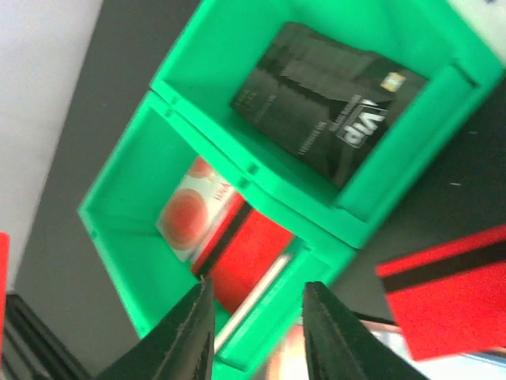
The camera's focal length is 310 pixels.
The end effector points straight at the green bin at [421, 33] after shifting 3.3 inches right and 3.0 inches up.
Measured along the approach axis, the fingertips are short of the green bin at [421, 33] by 4.3 inches.
Lining my fingers up with the red card at [445, 290] takes a sideways move of 4.1 inches right.
The approach depth from the fingertips to the red card at [445, 290] is about 2.3 inches.
